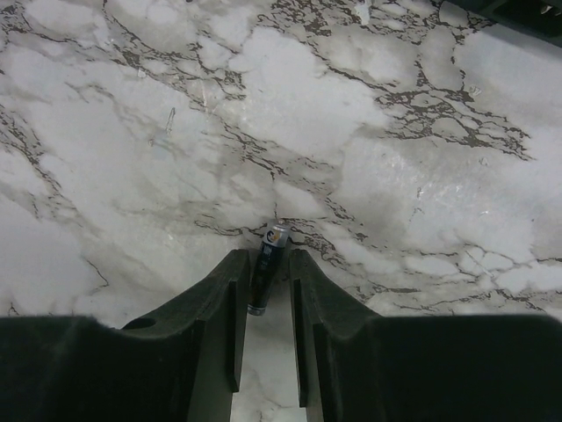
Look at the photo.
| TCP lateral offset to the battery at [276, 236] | 3 mm right |
